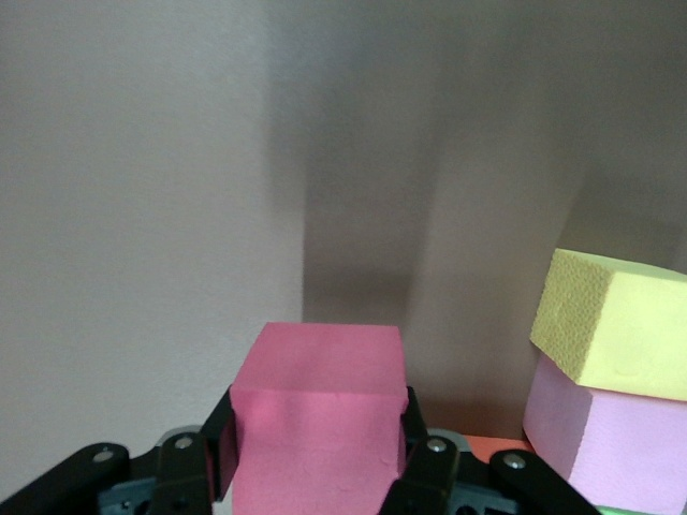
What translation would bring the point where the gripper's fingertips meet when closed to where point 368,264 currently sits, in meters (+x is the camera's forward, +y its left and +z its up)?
(0.078, -0.023, 0.061)

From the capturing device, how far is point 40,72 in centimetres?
21.1

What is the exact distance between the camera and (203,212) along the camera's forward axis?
0.758 ft

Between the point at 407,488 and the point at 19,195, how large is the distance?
249 millimetres

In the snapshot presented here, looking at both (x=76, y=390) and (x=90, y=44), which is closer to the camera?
(x=90, y=44)

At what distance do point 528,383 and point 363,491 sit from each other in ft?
0.55

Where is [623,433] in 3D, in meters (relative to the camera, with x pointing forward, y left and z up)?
(0.204, -0.137, -0.085)

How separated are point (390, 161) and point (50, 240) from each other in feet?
0.64

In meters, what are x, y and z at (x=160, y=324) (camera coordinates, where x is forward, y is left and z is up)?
(0.245, 0.110, -0.037)

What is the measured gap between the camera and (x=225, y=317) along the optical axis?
0.805ft

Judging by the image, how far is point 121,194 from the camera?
22.7 cm

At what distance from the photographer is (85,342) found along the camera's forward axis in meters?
0.24

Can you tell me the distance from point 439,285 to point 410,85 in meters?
0.11

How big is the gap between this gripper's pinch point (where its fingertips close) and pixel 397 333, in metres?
0.05

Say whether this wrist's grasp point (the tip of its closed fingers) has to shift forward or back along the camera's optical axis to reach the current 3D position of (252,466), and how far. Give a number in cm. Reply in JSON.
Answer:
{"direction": "back", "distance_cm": 2.7}

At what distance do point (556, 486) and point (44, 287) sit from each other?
10.45 inches

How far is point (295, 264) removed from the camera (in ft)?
0.79

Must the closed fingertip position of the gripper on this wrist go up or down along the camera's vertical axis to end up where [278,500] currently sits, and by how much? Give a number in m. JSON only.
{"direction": "down", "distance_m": 0.019}

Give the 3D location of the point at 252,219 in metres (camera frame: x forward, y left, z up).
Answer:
(0.233, 0.053, 0.024)

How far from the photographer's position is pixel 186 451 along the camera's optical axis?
4.36 inches

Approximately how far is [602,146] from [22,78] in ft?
1.03

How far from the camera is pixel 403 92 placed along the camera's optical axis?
8.73 inches

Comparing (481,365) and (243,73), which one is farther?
(481,365)

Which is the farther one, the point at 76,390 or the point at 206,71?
the point at 76,390

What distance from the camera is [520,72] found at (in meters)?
0.22
